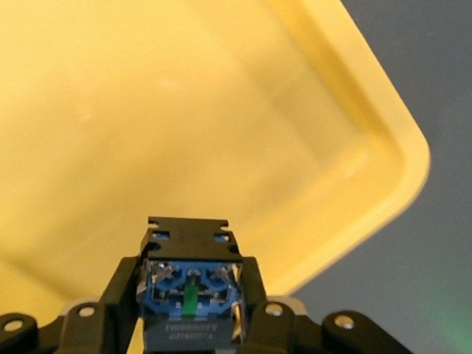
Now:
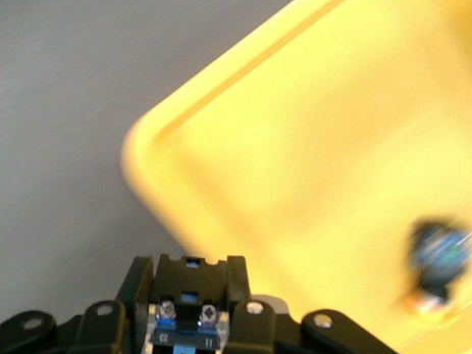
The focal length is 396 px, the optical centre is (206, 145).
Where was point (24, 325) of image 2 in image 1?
on the gripper
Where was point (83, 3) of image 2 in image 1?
out of view
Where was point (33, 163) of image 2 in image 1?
out of view
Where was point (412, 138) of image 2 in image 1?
[112, 15]
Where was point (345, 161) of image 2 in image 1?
[10, 61]
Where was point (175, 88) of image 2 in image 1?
out of view
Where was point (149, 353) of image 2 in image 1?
moved
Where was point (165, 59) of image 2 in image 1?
out of view
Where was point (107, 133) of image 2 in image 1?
out of view
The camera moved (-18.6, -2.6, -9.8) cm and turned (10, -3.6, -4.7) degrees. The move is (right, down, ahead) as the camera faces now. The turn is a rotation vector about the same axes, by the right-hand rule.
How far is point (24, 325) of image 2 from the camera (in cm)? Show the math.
Same point in image 1: it moves with the camera, so can't triangulate
Estimated depth ≈ 10.8 cm
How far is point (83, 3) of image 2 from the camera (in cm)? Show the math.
Same point in image 1: out of view, so can't triangulate
Estimated depth ≈ 26.1 cm
